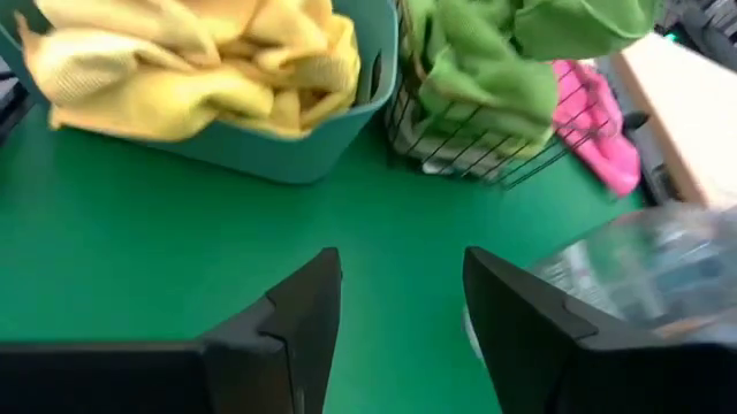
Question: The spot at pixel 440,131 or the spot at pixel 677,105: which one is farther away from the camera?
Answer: the spot at pixel 677,105

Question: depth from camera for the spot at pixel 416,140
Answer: 36.3cm

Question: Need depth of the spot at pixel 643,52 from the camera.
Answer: 85.8cm

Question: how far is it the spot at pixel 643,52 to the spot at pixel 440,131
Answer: 82.1cm

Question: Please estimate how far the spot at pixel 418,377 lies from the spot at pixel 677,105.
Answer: 83.2cm

